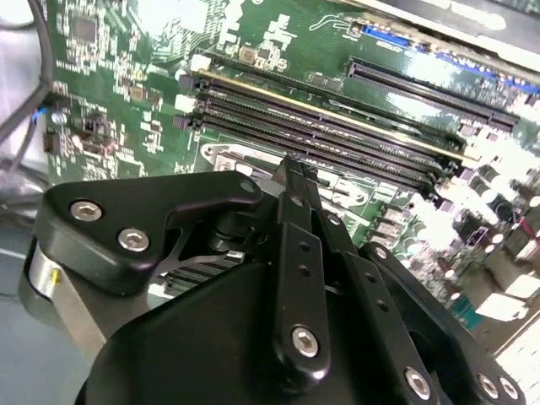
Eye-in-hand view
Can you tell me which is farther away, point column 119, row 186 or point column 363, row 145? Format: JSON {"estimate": "point column 363, row 145"}
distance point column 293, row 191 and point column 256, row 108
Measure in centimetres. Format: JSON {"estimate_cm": 6.8}
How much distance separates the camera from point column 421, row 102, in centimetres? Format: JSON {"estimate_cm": 17.1}
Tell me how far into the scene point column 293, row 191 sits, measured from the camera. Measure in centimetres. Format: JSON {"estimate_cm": 13.1}
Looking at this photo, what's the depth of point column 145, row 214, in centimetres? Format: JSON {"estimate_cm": 7.9}
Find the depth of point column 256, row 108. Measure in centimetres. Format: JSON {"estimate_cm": 17.9}
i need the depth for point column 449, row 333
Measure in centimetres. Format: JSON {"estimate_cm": 8.9}
